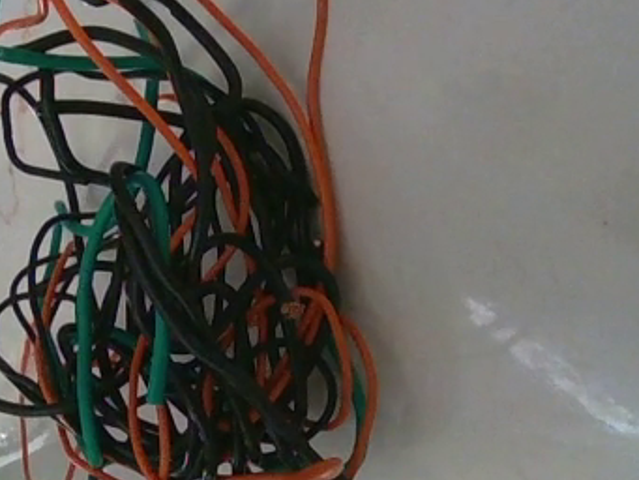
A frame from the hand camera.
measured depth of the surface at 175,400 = 15 cm
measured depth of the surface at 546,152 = 13 cm
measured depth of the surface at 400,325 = 15 cm
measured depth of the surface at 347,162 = 15 cm
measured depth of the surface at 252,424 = 14 cm
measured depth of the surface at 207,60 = 17 cm
